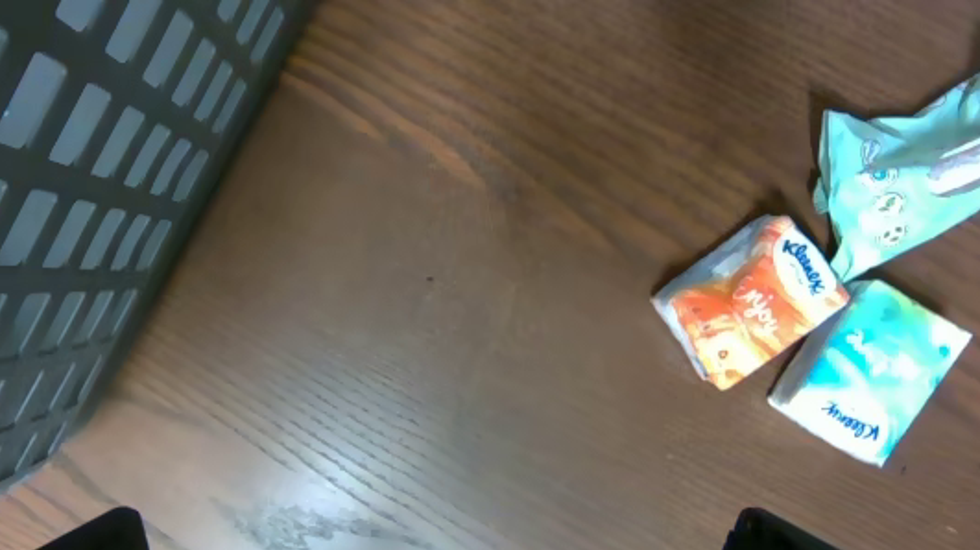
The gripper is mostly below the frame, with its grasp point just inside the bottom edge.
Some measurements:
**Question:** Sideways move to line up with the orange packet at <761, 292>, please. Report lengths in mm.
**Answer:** 151 mm right

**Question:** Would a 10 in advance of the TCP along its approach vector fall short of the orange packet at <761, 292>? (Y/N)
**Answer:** N

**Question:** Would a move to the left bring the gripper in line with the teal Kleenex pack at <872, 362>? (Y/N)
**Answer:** N

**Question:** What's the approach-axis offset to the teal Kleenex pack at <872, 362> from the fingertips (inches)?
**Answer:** 6.6 in

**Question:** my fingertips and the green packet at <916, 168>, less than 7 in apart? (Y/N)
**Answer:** N

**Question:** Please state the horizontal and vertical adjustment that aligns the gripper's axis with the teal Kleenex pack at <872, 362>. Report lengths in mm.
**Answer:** 203 mm right, 59 mm down

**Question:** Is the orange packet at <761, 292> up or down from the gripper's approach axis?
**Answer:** down

